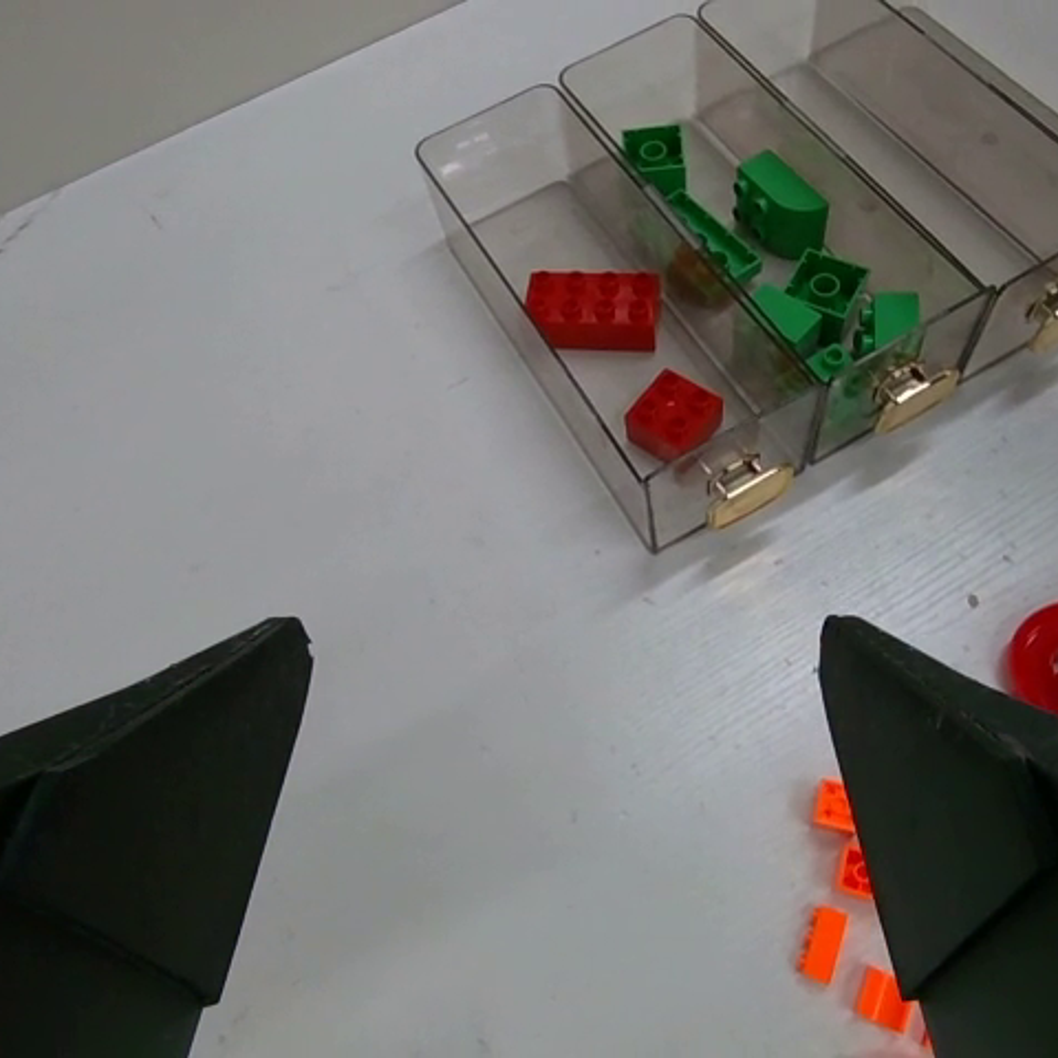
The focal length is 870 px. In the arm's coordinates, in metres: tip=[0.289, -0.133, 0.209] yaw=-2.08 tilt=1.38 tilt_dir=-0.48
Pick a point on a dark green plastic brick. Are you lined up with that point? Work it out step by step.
Dark green plastic brick: pixel (655, 148)
Where the gripper would land if it went straight down: (640, 832)
Offset right in the picture ≈ 0.020 m
Offset up in the picture ≈ 0.336 m
Picture right, in the arm's axes = (cos(yaw), sin(yaw)) = (cos(-2.08), sin(-2.08)) = (-0.487, -0.873)
Picture up, in the arm's axes = (-sin(yaw), cos(yaw)) = (0.873, -0.487)
Move = offset right × picture right + offset up × picture up = 0.020 × (-0.487, -0.873) + 0.336 × (0.873, -0.487) = (0.284, -0.181) m
Goal = tip + move = (0.289, -0.133) + (0.284, -0.181) = (0.573, -0.314) m
Length of the move = √(0.284² + (-0.181)²) = 0.337 m
Lined up (within 0.02 m)? 0.337 ≥ 0.02, so no
